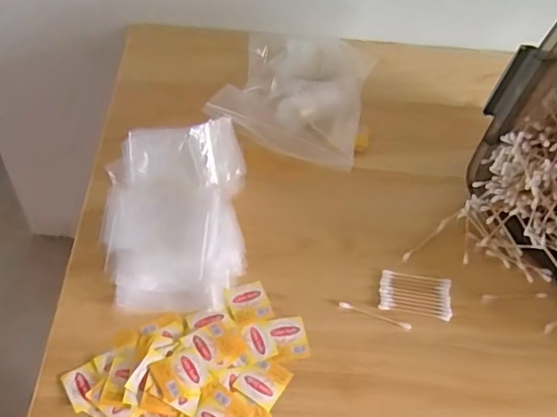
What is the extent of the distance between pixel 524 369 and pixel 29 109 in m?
0.838

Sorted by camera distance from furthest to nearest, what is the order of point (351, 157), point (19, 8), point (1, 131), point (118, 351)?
point (1, 131) > point (19, 8) > point (351, 157) > point (118, 351)

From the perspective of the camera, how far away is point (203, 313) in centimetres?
51.9

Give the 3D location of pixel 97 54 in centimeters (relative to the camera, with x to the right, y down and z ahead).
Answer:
(-29.4, -25.1, 88.4)

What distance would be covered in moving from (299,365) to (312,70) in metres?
0.399

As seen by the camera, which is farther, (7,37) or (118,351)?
(7,37)

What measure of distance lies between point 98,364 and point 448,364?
319 millimetres

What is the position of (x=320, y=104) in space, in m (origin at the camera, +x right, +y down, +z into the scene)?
(0.052, -0.130, 0.679)

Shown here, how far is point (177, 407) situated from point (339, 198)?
11.32 inches

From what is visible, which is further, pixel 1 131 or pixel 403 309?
pixel 1 131

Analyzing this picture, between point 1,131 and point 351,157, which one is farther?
point 1,131

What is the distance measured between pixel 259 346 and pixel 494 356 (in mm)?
224

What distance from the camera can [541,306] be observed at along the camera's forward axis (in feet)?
1.853

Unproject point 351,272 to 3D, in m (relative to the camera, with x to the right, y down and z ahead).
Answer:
(0.076, 0.067, 0.569)

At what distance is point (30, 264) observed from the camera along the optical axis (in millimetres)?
1094

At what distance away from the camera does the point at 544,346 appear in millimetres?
533

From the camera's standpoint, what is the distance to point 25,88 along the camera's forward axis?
0.904 m

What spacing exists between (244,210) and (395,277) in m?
0.176

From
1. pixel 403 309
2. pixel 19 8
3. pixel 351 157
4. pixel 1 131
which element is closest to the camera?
pixel 403 309

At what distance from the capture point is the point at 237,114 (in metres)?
0.652

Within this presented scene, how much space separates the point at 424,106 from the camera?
728 millimetres

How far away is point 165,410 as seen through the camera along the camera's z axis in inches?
18.03

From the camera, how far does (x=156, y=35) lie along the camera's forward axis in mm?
752
